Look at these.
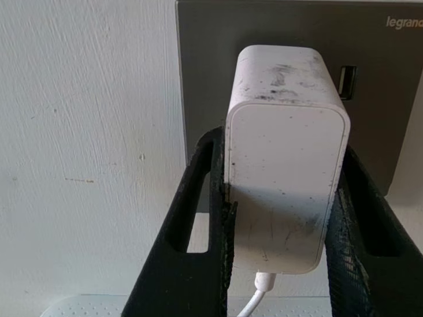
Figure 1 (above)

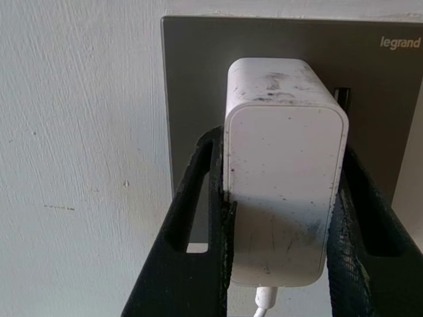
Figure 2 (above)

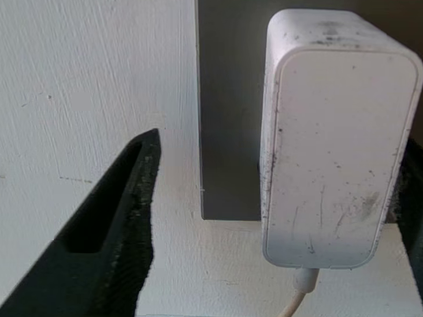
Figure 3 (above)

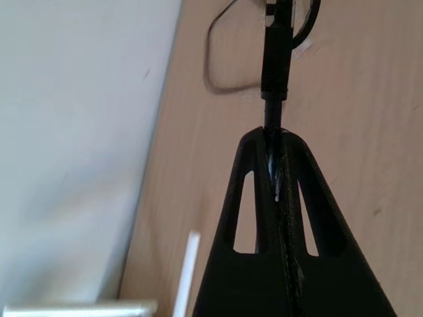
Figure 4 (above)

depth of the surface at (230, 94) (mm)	559
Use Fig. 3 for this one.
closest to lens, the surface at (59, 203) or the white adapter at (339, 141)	white adapter at (339, 141)
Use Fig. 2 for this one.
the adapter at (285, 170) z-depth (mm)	96
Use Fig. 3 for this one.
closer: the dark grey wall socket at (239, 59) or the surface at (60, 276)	surface at (60, 276)
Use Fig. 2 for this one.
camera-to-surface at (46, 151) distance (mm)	159
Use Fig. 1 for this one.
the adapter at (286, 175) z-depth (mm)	97
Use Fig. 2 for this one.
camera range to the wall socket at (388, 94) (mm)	130
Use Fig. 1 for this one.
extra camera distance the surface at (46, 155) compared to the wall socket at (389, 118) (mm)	29
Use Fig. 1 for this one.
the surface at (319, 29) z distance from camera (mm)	131
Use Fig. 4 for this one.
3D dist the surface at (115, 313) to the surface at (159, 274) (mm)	82
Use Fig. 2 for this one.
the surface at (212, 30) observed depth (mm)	126
